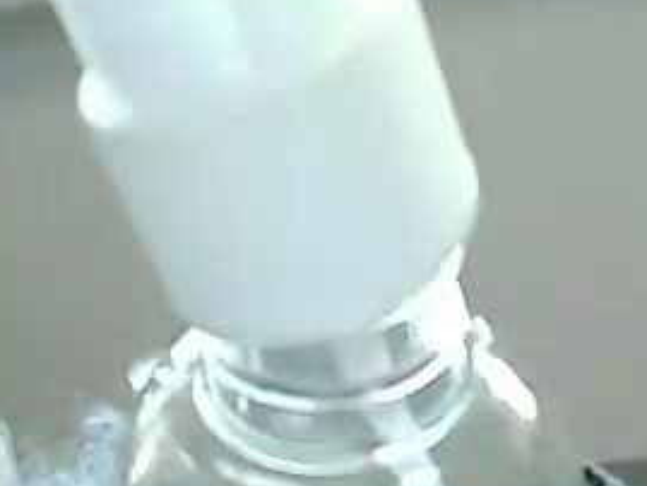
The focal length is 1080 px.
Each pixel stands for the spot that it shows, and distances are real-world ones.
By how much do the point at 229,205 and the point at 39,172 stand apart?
412 mm

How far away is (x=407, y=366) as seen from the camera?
0.092 meters

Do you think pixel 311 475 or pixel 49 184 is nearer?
pixel 311 475

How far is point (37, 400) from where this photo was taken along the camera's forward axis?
1.645ft

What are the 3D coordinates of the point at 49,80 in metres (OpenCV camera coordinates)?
(-0.117, -0.069, 0.461)

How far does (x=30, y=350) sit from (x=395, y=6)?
17.51 inches

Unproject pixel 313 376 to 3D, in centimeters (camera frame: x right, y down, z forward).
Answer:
(-0.1, 1.1, 9.0)

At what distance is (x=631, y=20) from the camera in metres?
0.444

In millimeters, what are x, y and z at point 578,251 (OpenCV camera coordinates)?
(108, 4, 470)

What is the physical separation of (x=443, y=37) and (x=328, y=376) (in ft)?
1.227

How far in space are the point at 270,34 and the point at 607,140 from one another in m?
0.404

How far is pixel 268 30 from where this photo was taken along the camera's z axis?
7.1cm

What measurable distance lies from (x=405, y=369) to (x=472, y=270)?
1.269 feet

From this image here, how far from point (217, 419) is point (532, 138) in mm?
379

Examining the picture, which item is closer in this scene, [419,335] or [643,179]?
[419,335]

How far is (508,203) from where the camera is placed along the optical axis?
46.6 cm

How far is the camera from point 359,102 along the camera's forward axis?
7.6 cm

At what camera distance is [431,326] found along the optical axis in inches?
3.60

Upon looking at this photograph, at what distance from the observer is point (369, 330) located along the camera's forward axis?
0.287 feet

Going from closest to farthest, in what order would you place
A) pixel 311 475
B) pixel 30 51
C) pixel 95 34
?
1. pixel 95 34
2. pixel 311 475
3. pixel 30 51

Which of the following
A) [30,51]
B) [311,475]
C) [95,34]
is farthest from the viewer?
[30,51]

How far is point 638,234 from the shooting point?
46.7cm

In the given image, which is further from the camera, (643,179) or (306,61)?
(643,179)
